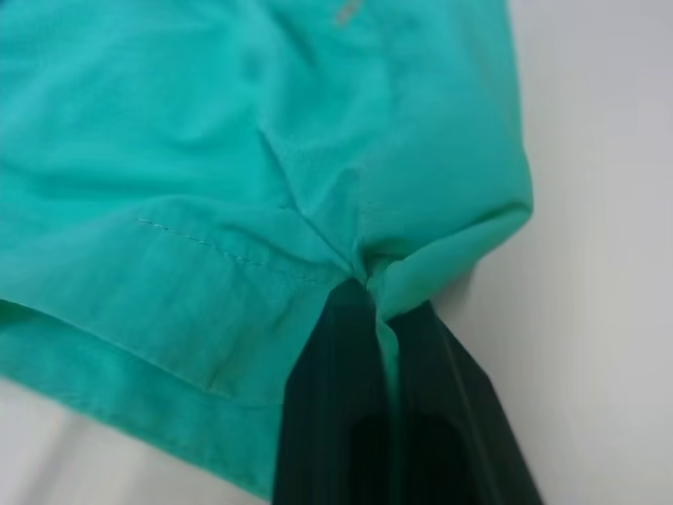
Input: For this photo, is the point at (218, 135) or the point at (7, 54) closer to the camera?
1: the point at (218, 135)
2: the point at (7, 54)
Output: 1
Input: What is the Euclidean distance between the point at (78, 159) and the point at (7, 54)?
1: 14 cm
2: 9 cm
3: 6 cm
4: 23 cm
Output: 3
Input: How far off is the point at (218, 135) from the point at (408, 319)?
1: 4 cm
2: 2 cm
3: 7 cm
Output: 3
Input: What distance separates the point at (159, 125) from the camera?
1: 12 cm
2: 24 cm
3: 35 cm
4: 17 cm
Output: 1
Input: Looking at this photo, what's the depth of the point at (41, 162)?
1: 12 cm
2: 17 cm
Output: 1
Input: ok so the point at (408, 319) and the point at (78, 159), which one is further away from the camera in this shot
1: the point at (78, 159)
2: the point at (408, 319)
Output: 1
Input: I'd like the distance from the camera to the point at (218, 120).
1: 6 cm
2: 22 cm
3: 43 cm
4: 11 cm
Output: 4
